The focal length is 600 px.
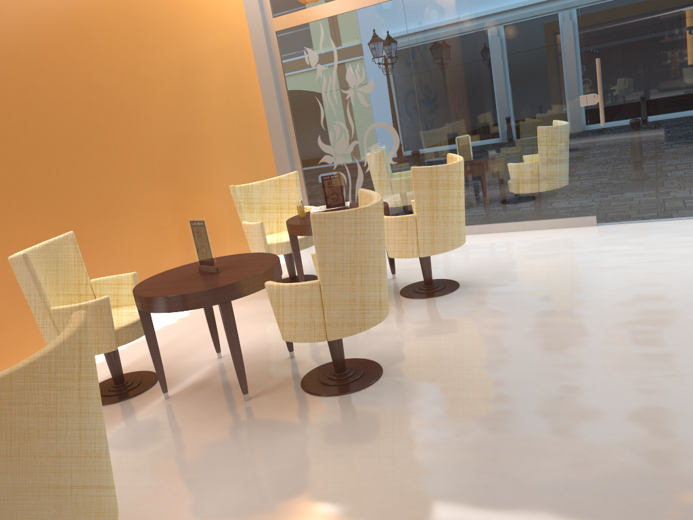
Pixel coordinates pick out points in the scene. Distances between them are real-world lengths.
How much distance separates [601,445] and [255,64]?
19.0 ft

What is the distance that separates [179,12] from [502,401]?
192 inches

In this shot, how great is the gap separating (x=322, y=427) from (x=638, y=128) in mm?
4263

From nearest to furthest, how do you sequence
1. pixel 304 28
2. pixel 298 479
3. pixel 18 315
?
pixel 298 479 < pixel 18 315 < pixel 304 28

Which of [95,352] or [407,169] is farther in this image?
[407,169]

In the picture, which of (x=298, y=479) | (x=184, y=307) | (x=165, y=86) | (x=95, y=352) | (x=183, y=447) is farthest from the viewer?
(x=165, y=86)

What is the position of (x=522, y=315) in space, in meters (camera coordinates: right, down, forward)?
(1.14, 0.36, 3.89)

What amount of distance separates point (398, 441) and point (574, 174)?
405 centimetres

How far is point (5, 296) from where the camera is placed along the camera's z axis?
4.16m

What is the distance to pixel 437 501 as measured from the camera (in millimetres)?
2222

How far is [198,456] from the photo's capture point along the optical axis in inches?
112

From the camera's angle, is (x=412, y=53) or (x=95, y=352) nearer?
(x=95, y=352)

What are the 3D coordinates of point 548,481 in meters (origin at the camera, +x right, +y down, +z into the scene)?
(0.75, 0.82, 2.22)

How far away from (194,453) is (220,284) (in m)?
0.88

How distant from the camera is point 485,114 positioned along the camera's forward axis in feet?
19.7

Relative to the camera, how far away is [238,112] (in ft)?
21.6

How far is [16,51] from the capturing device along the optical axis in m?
4.32

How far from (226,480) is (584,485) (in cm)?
146

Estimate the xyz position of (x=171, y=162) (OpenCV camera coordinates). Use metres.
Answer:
(-1.64, -0.92, 5.64)

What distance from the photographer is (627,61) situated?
5.34m

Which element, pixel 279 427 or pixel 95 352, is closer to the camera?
pixel 279 427

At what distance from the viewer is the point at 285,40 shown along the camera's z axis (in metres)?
6.75

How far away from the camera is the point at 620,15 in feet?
17.3
